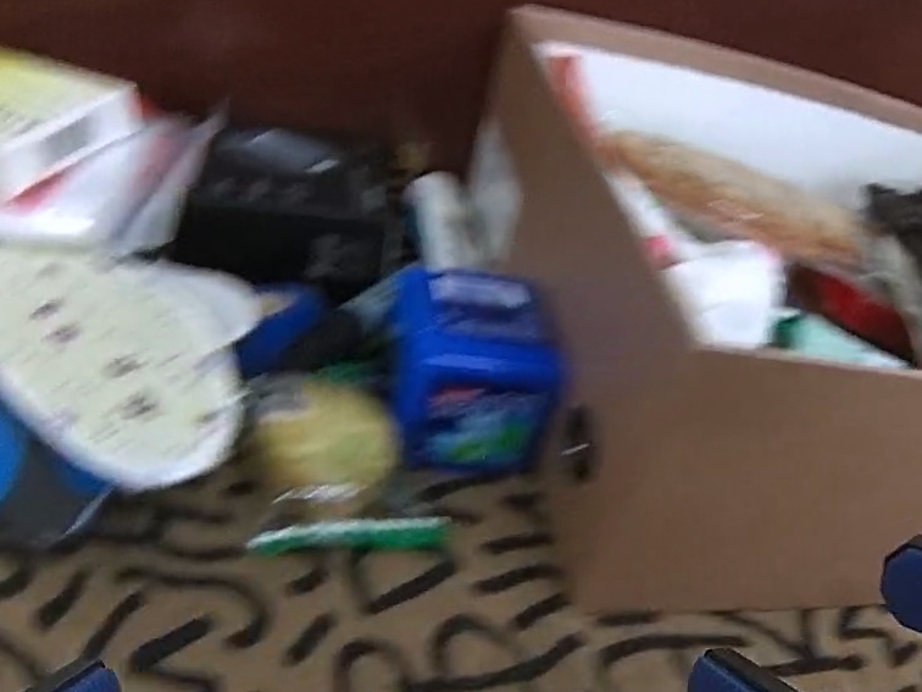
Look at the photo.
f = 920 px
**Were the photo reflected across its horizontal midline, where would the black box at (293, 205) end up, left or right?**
left

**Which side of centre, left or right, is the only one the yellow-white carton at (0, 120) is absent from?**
right

